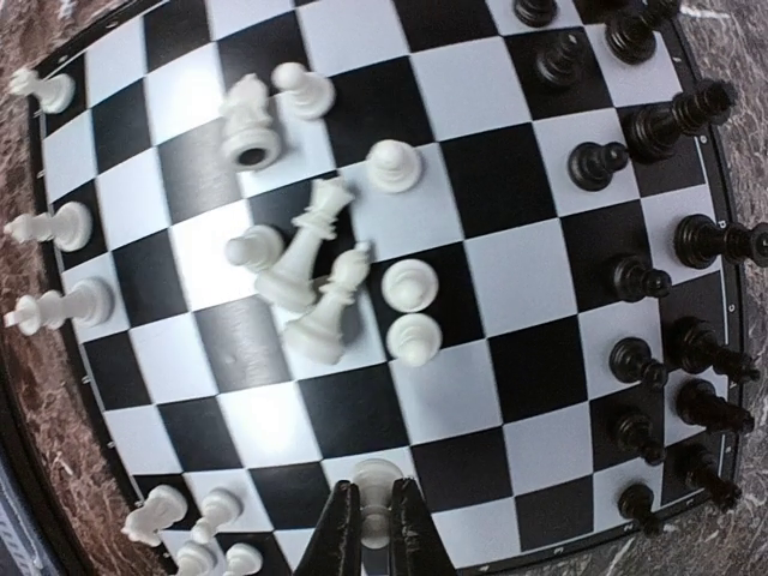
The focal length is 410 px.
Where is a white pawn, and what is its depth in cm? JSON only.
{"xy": [310, 93], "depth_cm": 11.5}
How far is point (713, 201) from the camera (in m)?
0.111
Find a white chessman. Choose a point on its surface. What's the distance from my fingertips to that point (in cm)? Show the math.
Where the fingertips would meet: at (374, 497), depth ≈ 9.4 cm
White chessman: at (283, 285), depth ≈ 11.4 cm
Forward = object depth - fingertip depth = 11.4 - 9.4 = 2.0 cm
Right of the fingertips ≈ -2.5 cm
Down from the fingertips ≈ -5.3 cm
Total distance = √(forward² + right² + down²) = √(2.0² + (-2.5)² + (-5.3)²) = 6.2 cm
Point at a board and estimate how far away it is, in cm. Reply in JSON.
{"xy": [198, 399], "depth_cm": 14.1}
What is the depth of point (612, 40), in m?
0.105
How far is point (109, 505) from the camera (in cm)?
17.7
